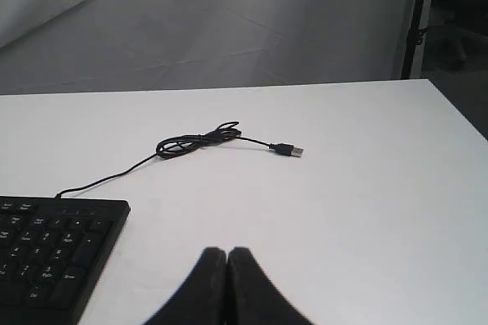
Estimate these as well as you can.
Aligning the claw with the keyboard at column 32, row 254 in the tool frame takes 15.8 cm left and 10.4 cm down.
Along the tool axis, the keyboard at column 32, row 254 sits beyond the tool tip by 20.6 cm.
